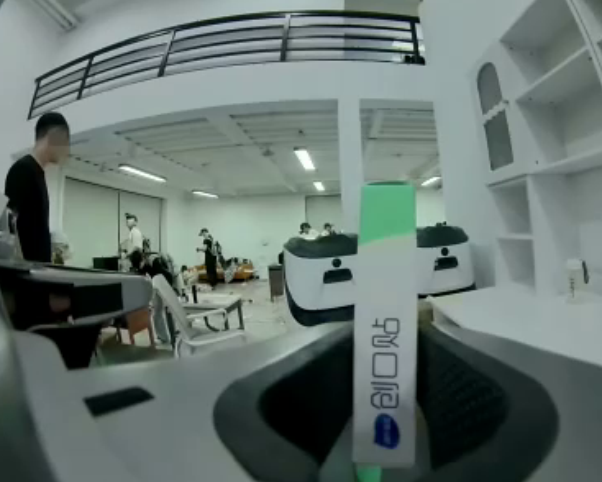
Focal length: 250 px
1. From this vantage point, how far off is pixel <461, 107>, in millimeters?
approximately 1459 millimeters
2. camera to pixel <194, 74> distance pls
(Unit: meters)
approximately 2.379 meters
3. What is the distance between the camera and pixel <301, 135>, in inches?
approximately 145.8 inches
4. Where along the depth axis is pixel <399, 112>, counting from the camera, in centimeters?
approximately 278.0 centimeters
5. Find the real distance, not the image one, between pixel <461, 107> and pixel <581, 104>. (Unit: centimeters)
approximately 116.0 centimeters
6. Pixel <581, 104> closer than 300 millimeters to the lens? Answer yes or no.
no
